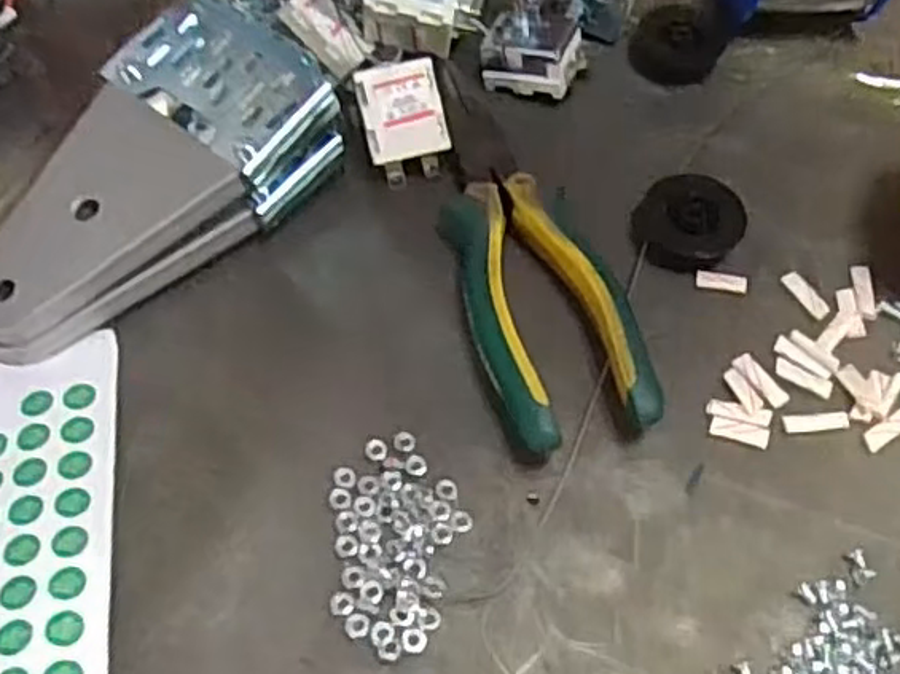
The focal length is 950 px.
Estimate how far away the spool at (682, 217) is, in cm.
36.3
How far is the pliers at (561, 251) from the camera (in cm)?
35.1
